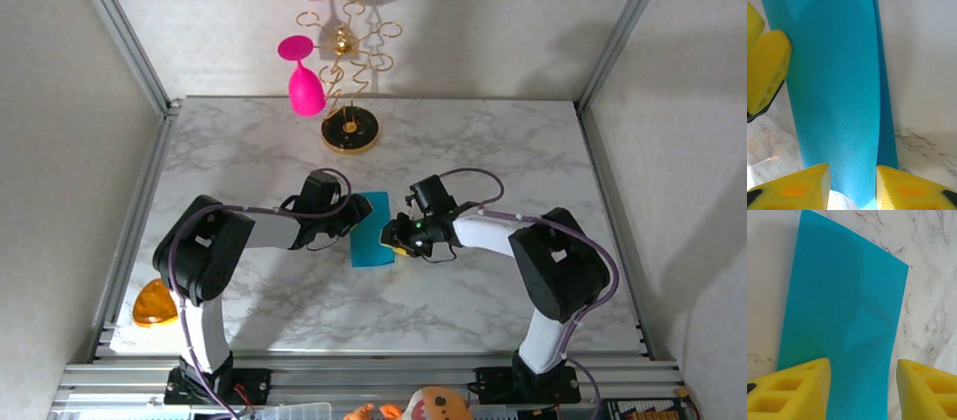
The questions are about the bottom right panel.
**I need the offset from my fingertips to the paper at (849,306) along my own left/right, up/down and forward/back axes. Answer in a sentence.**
Your fingertips get to the paper at (849,306) if you move the hand 9 mm left, 27 mm up and 22 mm forward.

